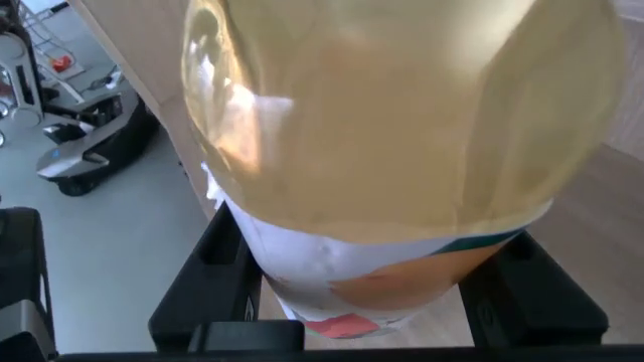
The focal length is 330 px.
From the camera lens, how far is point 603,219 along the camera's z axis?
34.7 centimetres

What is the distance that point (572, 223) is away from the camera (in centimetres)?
35.1

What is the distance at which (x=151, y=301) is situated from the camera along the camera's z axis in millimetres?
1182

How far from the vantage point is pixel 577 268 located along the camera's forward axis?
320 mm

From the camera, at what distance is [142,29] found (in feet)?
2.087

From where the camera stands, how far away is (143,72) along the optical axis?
27.06 inches

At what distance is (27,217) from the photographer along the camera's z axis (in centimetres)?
54.4

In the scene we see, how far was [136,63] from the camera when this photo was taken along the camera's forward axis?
670mm

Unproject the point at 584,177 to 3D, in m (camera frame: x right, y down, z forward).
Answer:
(0.308, -0.002, 0.382)

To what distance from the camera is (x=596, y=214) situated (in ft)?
1.155
